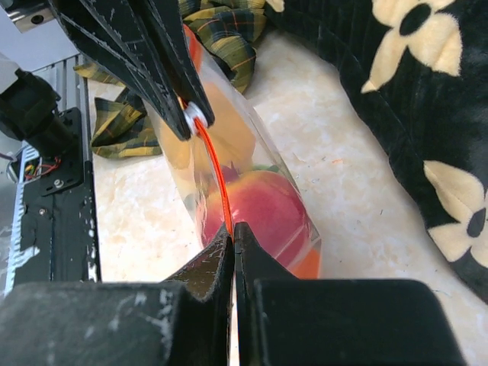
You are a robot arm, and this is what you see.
To grab the red apple near (264, 201), do I steer left or right? Tell me briefly.
Answer: To bring the tool in line with the red apple near (264, 201), nudge it right.
Going 8 cm along the direction the fingers point: short of the red apple near (264, 201) still?
Answer: no
